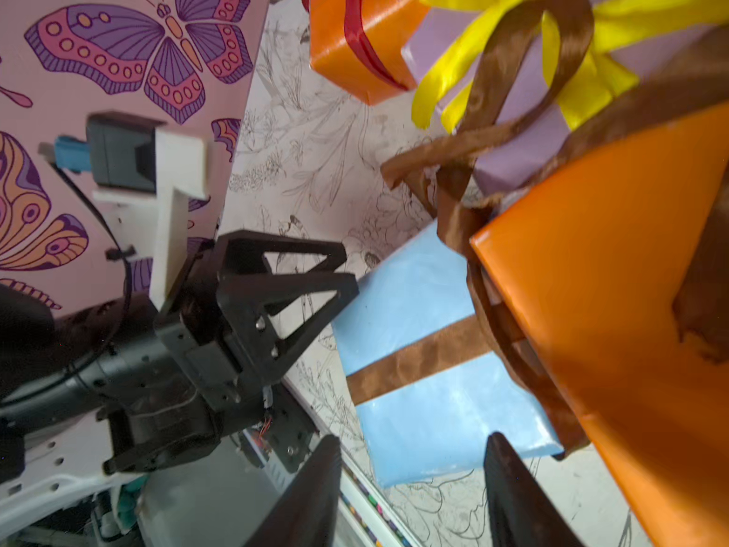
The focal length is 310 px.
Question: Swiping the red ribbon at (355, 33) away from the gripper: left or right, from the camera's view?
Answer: Left

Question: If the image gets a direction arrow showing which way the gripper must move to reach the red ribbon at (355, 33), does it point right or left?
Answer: Left

